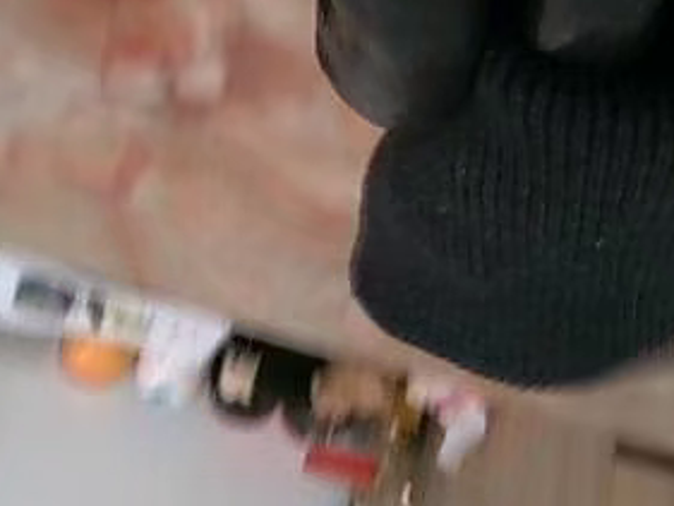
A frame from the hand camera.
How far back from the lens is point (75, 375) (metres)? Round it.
1.32
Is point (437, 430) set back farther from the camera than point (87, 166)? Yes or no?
yes
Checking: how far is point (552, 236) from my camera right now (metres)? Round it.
0.09
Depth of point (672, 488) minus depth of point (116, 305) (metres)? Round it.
-0.23
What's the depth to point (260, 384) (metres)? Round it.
1.24
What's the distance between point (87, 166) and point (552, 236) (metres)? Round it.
0.38
